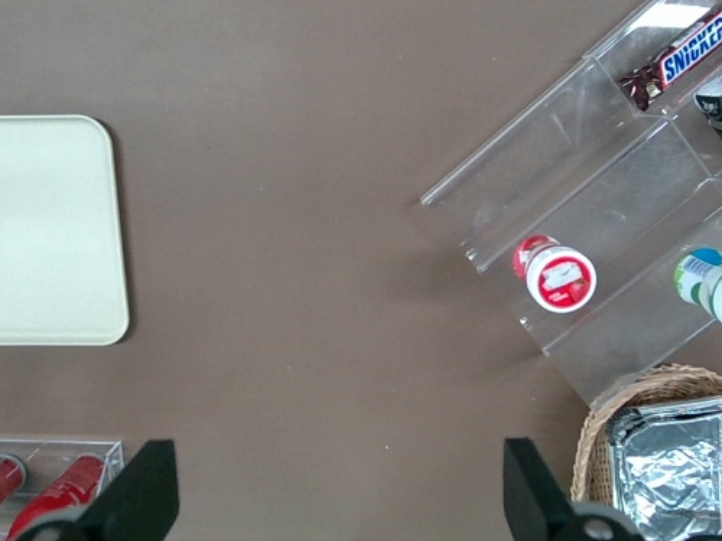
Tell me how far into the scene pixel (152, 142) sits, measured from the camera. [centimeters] 61.4
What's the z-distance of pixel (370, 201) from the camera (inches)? 24.2
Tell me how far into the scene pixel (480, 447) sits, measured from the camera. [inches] 26.7
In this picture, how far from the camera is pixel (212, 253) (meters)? 0.639
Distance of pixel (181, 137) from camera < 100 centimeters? yep
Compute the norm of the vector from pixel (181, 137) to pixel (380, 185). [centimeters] 21.8
